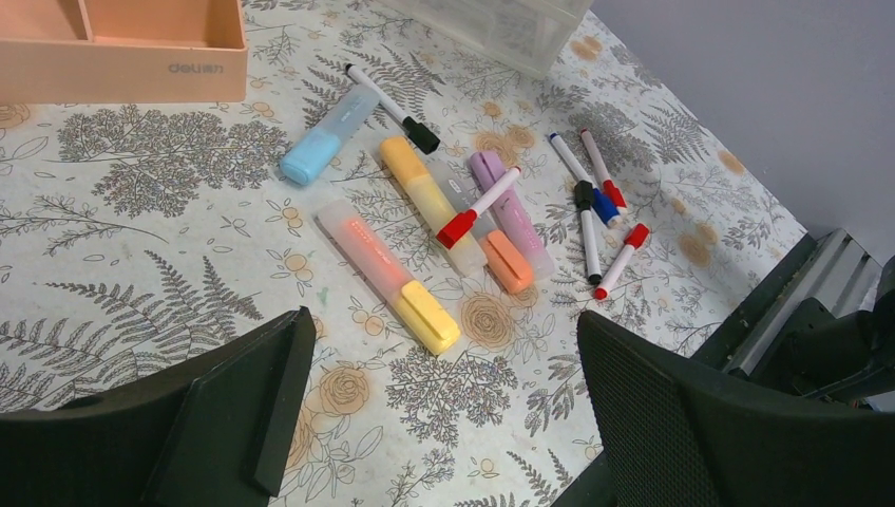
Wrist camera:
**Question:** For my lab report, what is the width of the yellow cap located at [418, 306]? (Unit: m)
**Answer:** The span of the yellow cap located at [418, 306] from edge to edge is 0.023 metres.

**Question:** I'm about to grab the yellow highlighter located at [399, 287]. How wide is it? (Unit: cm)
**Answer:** The yellow highlighter located at [399, 287] measures 2.2 centimetres across.

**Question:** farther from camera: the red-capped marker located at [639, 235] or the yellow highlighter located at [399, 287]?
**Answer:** When the red-capped marker located at [639, 235] and the yellow highlighter located at [399, 287] are compared by camera distance, the farther is the red-capped marker.

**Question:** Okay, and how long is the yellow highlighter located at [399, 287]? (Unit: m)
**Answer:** The physical length of the yellow highlighter located at [399, 287] comes to roughly 0.117 metres.

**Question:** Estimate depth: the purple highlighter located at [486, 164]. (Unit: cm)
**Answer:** The purple highlighter located at [486, 164] sits 36.5 centimetres from the camera.

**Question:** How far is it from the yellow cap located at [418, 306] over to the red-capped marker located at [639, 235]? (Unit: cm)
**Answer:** The actual distance between the yellow cap located at [418, 306] and the red-capped marker located at [639, 235] is close to 23.4 centimetres.

